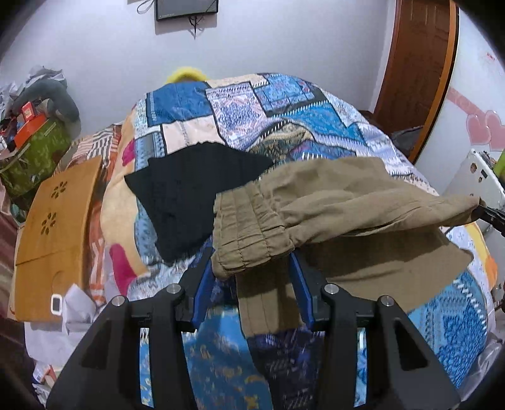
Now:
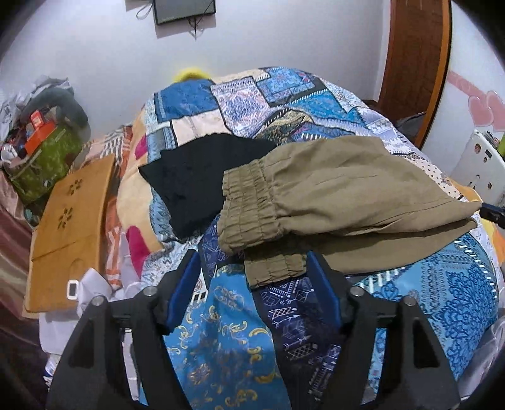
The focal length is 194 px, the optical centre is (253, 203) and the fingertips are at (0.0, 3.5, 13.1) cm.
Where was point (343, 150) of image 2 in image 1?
[345, 172]
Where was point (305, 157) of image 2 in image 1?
[306, 177]
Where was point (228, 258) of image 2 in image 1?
[220, 297]
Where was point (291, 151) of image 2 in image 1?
[290, 169]
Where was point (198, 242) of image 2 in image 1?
[188, 265]
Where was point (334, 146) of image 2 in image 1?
[336, 168]
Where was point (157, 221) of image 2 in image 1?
[142, 241]
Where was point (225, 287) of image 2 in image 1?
[218, 331]
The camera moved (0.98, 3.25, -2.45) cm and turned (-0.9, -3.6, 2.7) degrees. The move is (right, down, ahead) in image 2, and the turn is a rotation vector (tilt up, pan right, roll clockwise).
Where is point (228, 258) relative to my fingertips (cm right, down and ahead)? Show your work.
In image 1: (220, 297)
Lens distortion: too large to triangulate
Estimated depth ~ 19.8 cm
Right of the camera ~ -2.7 cm
Down from the camera ~ 5.8 cm
From the fingertips = (right, down, depth) - fingertips = (-2.7, 5.8, 19.8) - (0.0, 3.5, 13.1) = (-2.7, 2.3, 6.7) cm
Is that point where the fingertips would close? no
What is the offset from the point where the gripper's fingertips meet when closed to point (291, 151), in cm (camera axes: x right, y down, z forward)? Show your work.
In image 1: (290, 169)
Lens distortion: too large to triangulate
Estimated depth ~ 24.1 cm
Right of the camera ~ 4.8 cm
Down from the camera ~ -6.7 cm
From the fingertips = (right, down, depth) - fingertips = (4.8, -6.7, 24.1) - (0.0, 3.5, 13.1) = (4.8, -10.2, 11.0) cm
Is that point where the fingertips would close? no
